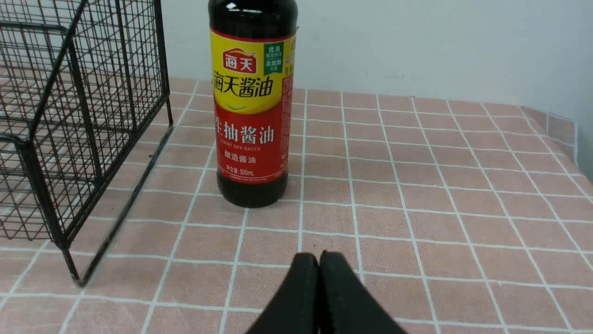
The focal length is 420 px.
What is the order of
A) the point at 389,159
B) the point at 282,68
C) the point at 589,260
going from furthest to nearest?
the point at 389,159
the point at 589,260
the point at 282,68

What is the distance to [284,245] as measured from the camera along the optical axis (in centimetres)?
35.6

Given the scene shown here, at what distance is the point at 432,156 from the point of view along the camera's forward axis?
48.6 centimetres

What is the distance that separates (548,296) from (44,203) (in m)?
0.369

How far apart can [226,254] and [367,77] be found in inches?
13.73

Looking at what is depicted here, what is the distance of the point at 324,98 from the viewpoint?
1.892ft

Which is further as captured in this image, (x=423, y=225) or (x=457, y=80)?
(x=457, y=80)

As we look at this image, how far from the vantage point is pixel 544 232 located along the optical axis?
398mm

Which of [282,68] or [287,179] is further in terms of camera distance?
[287,179]

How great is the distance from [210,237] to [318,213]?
4.01 inches

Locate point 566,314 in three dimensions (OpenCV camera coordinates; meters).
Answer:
(0.208, 0.110, 0.324)

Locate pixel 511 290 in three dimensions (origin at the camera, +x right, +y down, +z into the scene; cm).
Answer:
(17.2, 9.5, 33.8)

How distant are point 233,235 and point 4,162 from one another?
9.58 inches

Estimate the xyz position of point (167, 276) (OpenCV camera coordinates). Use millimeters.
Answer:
(-99, 79, 320)

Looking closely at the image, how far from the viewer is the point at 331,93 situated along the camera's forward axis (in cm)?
59.1

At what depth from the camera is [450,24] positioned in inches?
21.06

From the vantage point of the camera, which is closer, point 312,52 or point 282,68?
point 282,68

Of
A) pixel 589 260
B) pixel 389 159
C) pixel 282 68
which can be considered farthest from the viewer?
pixel 389 159

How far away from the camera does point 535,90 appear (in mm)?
591

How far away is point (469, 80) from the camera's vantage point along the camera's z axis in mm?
583

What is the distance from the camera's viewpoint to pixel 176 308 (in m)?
0.298

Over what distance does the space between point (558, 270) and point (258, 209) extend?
26.5cm

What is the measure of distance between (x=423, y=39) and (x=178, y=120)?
12.92 inches
